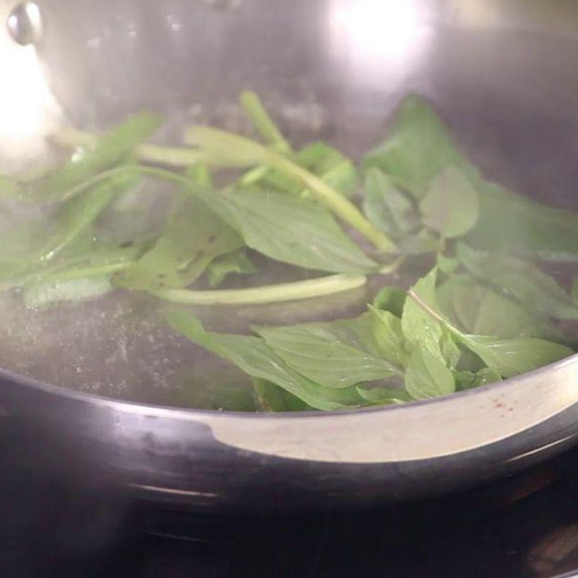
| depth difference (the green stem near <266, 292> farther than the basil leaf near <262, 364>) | 6 cm |
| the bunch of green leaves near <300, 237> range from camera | 45 cm |
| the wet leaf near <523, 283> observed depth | 44 cm |
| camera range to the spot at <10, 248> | 45 cm |
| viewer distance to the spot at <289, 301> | 45 cm |
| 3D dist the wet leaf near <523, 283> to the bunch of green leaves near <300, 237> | 6 cm |
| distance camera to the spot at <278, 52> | 54 cm |
